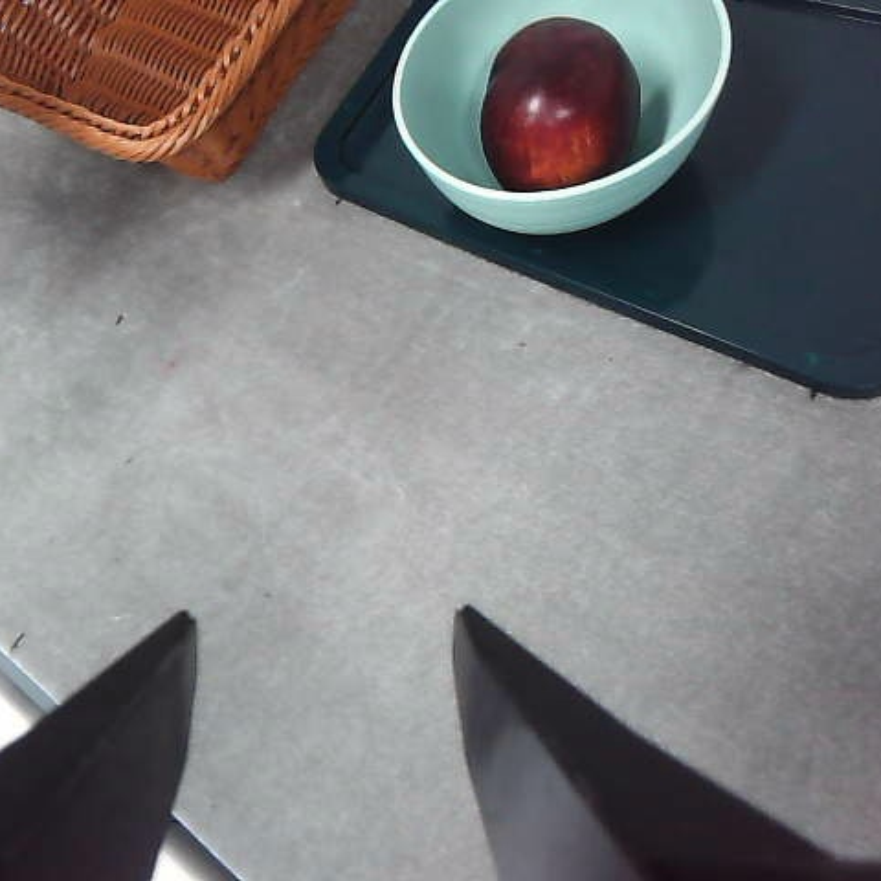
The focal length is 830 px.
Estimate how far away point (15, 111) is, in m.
0.40
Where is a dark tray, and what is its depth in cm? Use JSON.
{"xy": [766, 276], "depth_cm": 30.6}
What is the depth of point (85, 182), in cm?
45.2
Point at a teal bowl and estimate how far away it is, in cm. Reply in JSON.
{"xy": [445, 138], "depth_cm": 33.7}
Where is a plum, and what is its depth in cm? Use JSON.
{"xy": [560, 105], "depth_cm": 29.7}
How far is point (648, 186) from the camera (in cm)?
29.3
